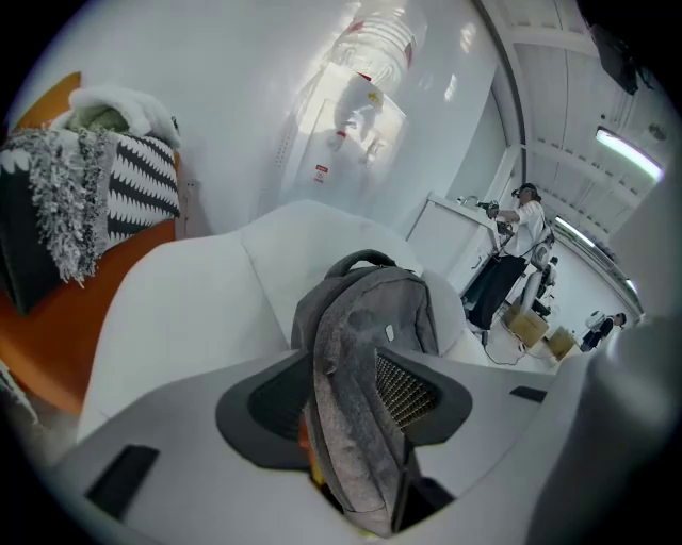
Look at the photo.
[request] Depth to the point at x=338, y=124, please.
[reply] 0.320 metres.
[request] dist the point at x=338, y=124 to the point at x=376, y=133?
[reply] 0.120 metres.
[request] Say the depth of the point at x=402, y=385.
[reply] 0.077 metres.
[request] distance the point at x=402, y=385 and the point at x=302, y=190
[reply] 0.443 metres.
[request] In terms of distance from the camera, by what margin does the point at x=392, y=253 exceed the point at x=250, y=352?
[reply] 0.212 metres.
